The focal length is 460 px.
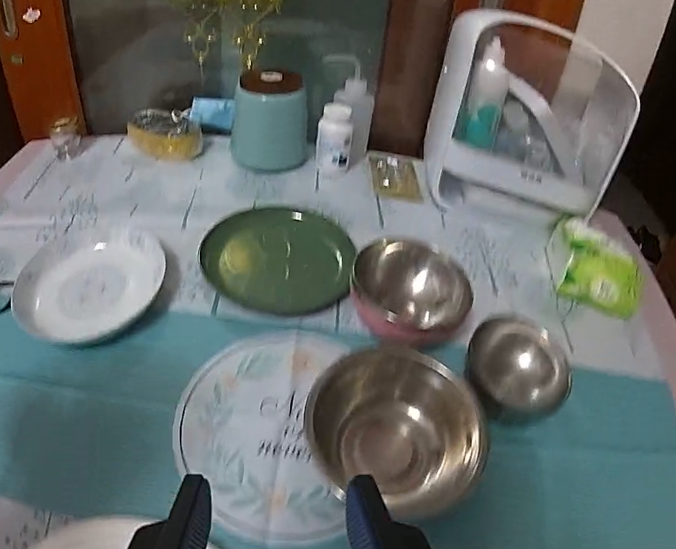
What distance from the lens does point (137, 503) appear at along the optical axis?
296 millimetres

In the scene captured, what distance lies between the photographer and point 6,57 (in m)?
0.60

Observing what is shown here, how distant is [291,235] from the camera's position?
20.96 inches

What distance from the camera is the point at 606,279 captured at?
52.5 centimetres

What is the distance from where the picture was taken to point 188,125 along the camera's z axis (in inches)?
25.29

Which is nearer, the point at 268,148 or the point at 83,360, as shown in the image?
the point at 83,360

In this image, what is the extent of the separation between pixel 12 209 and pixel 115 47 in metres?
0.32

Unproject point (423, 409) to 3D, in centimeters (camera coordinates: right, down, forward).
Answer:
(7.6, 11.5, 37.6)

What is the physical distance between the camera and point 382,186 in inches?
25.51

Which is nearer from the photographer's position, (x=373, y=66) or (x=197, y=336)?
(x=197, y=336)

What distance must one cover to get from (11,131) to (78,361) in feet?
5.55

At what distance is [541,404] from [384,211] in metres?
0.33

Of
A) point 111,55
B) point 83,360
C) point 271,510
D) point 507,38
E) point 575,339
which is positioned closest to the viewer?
point 271,510

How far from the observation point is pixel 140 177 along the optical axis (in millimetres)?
607

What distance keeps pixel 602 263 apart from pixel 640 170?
2.98 metres

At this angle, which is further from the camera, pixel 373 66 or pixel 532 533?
pixel 373 66

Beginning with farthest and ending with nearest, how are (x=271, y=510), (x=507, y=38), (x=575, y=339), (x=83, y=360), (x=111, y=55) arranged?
(x=111, y=55), (x=507, y=38), (x=575, y=339), (x=83, y=360), (x=271, y=510)

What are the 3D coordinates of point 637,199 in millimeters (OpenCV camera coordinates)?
(2083, -629, 2628)

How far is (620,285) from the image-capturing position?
20.59 inches

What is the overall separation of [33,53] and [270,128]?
1.530 ft

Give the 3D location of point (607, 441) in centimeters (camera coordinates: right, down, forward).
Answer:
(29.8, 16.0, 40.2)

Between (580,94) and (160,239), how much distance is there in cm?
65.0

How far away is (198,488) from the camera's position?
0.317ft
